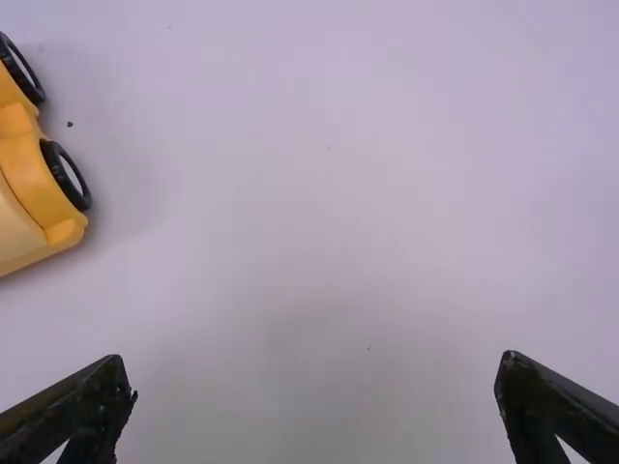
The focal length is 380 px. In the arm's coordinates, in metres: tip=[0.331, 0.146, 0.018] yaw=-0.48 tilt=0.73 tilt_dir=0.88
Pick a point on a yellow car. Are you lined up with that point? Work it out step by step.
Yellow car: at (45, 198)
Where the gripper would land if it went straight down: (288, 361)
Error right in the picture ~ -0.081 m
Error up in the picture ~ 0.052 m
Picture right, in the arm's axes = (cos(yaw), sin(yaw)) = (cos(-0.48), sin(-0.48)) = (0.887, -0.462)
Picture up, in the arm's axes = (-sin(yaw), cos(yaw)) = (0.462, 0.887)
Move = error right * picture right + error up * picture up = -0.081 * (0.887, -0.462) + 0.052 * (0.462, 0.887) = (-0.048, 0.084) m
New position = tip + move = (0.331, 0.146) + (-0.048, 0.084) = (0.283, 0.230) m
Length of the move = sqrt((-0.048)**2 + 0.084**2) = 0.097 m
Lined up (within 0.02 m)? 0.097 >= 0.02, so no
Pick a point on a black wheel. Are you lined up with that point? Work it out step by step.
Black wheel: at (68, 176)
Where the gripper would land if it went straight down: (288, 361)
Error right in the picture ~ -0.078 m
Error up in the picture ~ 0.063 m
Picture right, in the arm's axes = (cos(yaw), sin(yaw)) = (cos(-0.48), sin(-0.48)) = (0.887, -0.462)
Picture up, in the arm's axes = (-sin(yaw), cos(yaw)) = (0.462, 0.887)
Move = error right * picture right + error up * picture up = -0.078 * (0.887, -0.462) + 0.063 * (0.462, 0.887) = (-0.040, 0.092) m
New position = tip + move = (0.331, 0.146) + (-0.040, 0.092) = (0.291, 0.238) m
Length of the move = sqrt((-0.040)**2 + 0.092**2) = 0.100 m
Lined up (within 0.02 m)? 0.100 >= 0.02, so no
